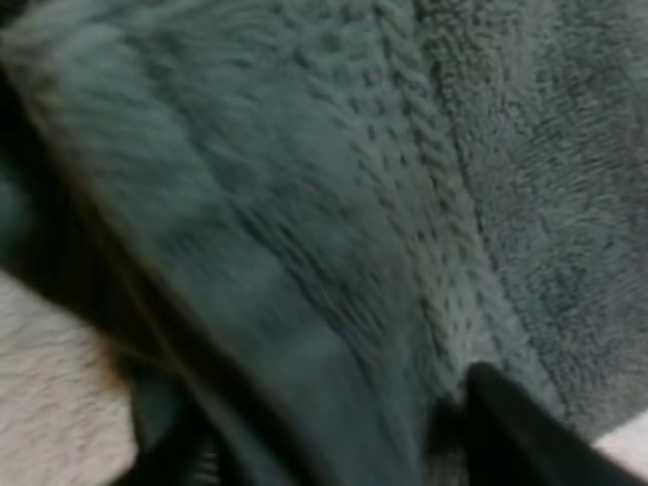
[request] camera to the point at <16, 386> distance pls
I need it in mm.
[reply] 193 millimetres
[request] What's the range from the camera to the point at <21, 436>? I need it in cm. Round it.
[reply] 20 centimetres
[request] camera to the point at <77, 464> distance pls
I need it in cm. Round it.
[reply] 21 centimetres
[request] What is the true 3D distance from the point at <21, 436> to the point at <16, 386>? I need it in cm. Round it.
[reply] 2 centimetres
